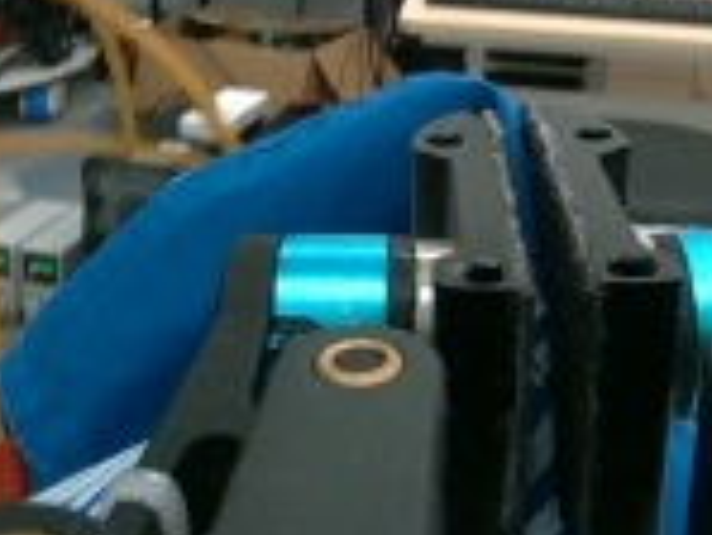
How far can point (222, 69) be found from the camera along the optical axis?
2759 millimetres

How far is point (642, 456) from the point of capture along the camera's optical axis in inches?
3.39

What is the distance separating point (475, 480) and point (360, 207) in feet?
0.197

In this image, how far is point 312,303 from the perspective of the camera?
8.7 cm

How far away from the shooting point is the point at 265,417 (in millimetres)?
65

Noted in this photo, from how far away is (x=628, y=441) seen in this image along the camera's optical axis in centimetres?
8.6

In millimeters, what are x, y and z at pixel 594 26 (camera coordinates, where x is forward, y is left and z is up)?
(1414, -334, 337)

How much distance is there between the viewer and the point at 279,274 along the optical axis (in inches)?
3.51

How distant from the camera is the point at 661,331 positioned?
8.2cm

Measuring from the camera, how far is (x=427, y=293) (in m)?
0.085

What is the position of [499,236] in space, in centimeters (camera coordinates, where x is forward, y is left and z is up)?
(8.8, -1.2, 0.3)

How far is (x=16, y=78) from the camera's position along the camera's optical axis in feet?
9.794

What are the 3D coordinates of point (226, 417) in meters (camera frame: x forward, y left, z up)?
(0.074, 0.009, -0.010)
